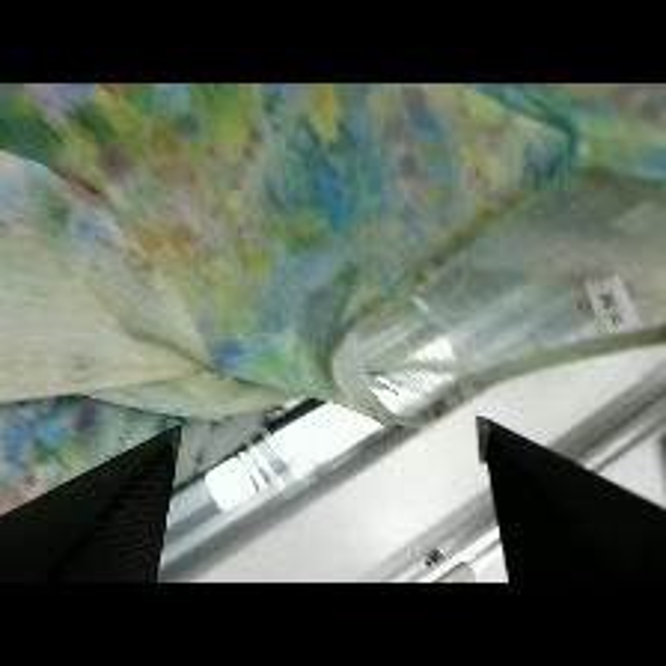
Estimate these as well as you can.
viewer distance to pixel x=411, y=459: 41 cm.
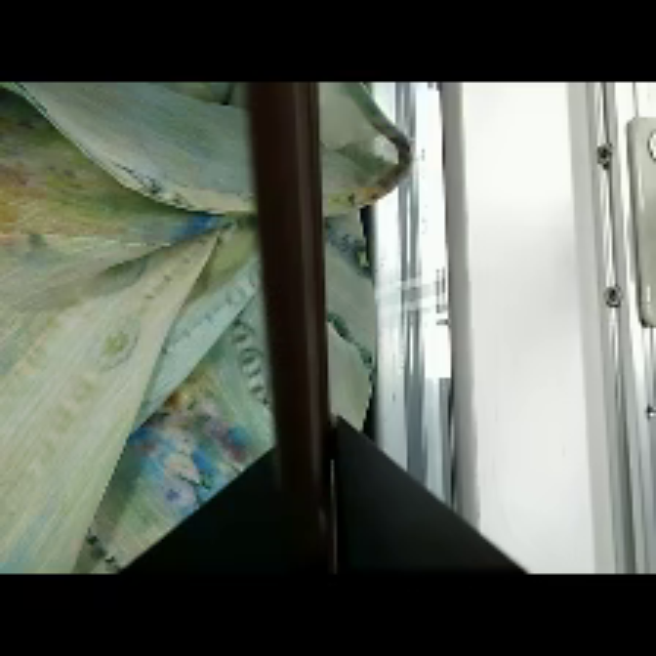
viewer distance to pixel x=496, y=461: 31 cm.
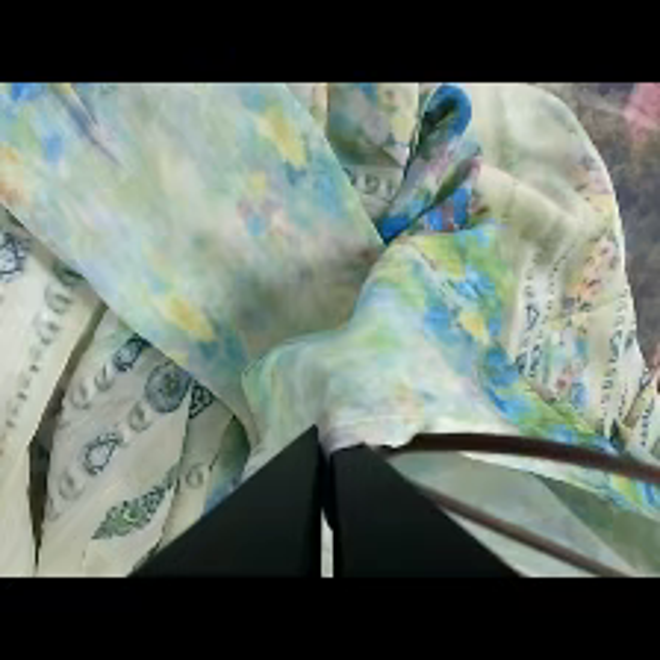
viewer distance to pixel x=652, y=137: 48 cm.
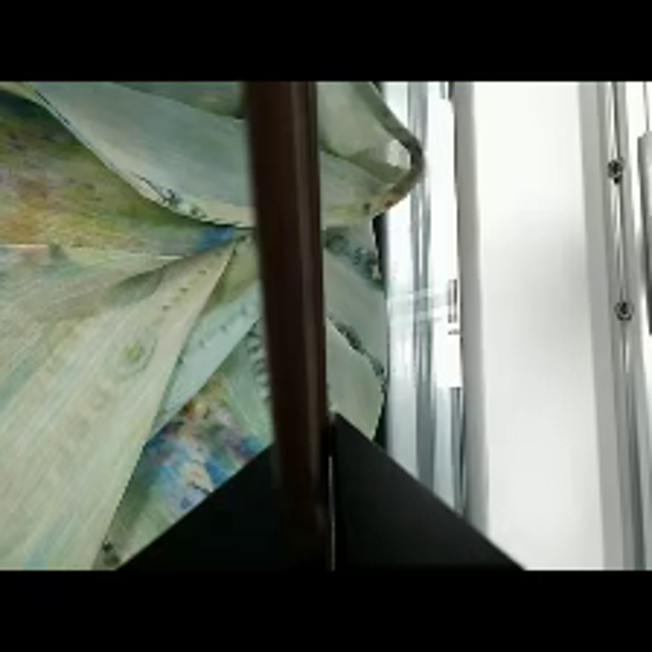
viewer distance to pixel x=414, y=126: 31 cm.
